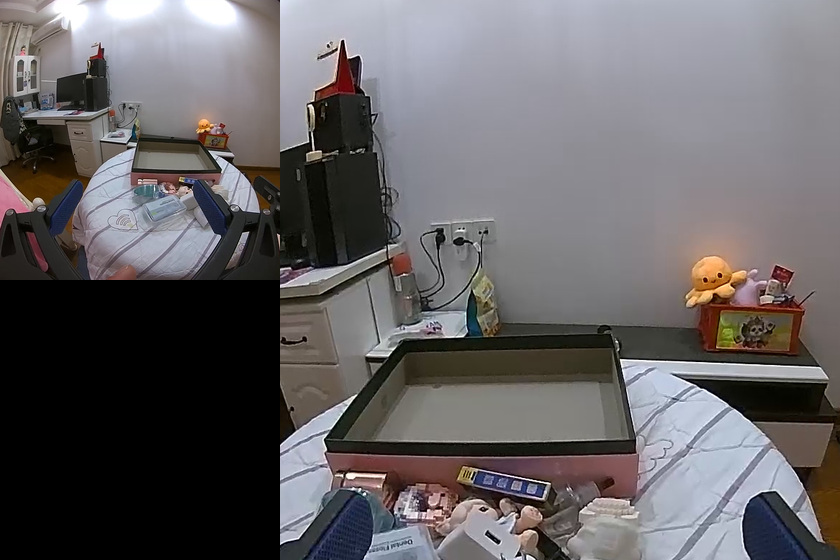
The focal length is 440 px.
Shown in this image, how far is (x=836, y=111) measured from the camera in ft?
4.238

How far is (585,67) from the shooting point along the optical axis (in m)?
1.406

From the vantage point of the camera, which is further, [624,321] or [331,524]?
[624,321]

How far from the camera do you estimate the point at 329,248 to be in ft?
4.369

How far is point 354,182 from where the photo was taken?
138.2cm

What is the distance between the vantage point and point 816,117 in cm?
131.2

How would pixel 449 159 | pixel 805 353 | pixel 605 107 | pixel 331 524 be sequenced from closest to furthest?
1. pixel 331 524
2. pixel 805 353
3. pixel 605 107
4. pixel 449 159

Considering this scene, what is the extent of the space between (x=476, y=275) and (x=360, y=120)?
2.340 feet

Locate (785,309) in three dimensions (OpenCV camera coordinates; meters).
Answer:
(0.705, 0.067, 1.272)

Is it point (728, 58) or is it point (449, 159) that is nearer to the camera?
point (728, 58)

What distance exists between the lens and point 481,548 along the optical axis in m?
0.244

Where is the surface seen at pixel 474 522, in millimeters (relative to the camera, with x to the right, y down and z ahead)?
(-58, 157, 257)

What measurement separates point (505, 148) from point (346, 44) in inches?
33.15

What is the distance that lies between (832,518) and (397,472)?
1330 millimetres

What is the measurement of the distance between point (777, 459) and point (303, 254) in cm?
168.1

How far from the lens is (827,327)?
1.471 metres

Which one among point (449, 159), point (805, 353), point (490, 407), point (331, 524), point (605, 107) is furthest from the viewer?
point (449, 159)

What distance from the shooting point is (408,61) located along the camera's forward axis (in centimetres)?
147.1

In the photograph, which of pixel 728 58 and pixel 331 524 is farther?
pixel 728 58

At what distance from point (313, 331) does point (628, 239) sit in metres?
1.066

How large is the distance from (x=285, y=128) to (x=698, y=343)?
1879 millimetres

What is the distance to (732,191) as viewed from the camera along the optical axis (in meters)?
1.430

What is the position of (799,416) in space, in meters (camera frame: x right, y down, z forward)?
(0.735, 0.381, 1.162)
